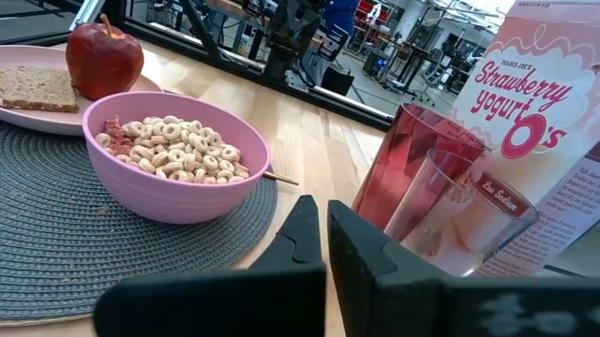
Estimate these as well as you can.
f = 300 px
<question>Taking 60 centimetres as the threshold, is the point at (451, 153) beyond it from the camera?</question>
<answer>No.</answer>
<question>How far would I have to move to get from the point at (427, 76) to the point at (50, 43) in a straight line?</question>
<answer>497.8 centimetres.</answer>
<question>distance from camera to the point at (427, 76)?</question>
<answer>469.0 centimetres.</answer>
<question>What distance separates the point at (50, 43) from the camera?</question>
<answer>49.7 centimetres.</answer>
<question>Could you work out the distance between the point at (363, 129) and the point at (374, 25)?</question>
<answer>450.3 centimetres.</answer>
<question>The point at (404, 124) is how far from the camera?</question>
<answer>26.8 centimetres.</answer>
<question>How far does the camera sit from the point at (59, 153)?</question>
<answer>27.6 centimetres.</answer>
